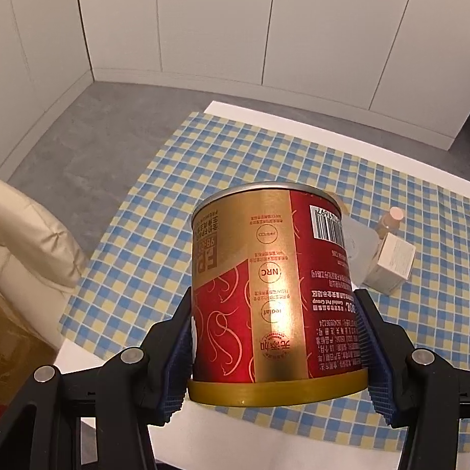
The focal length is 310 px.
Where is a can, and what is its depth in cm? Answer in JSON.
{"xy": [273, 296], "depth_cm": 8.1}
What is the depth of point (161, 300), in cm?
33.0
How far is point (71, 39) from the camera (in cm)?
103.5
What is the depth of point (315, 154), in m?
0.496
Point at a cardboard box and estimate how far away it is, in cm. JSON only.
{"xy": [392, 263], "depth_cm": 33.6}
